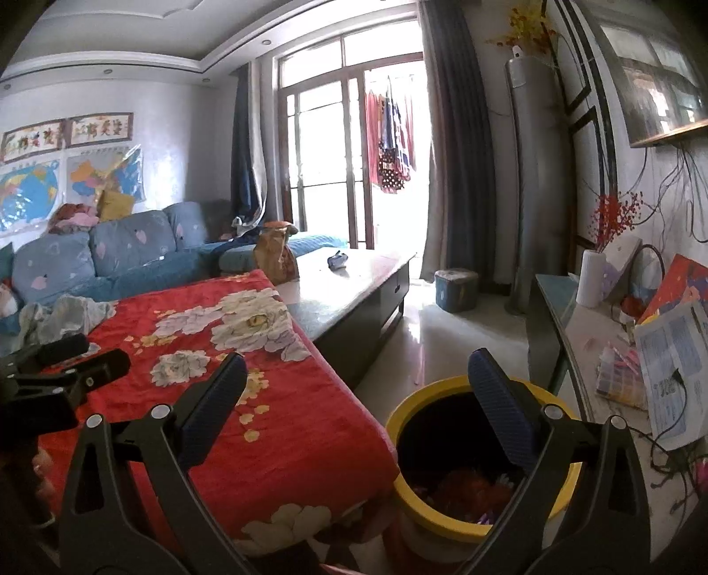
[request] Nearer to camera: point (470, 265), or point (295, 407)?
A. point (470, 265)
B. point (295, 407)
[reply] B
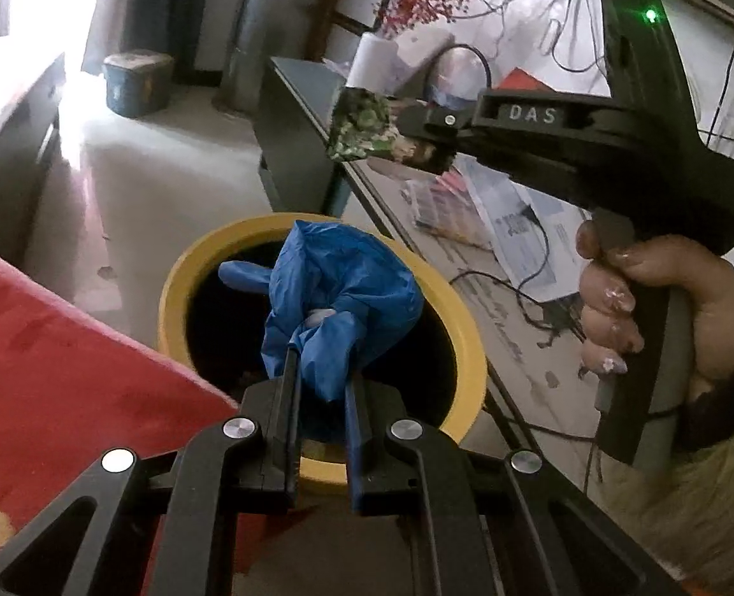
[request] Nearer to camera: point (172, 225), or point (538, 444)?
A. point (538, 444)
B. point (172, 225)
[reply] A
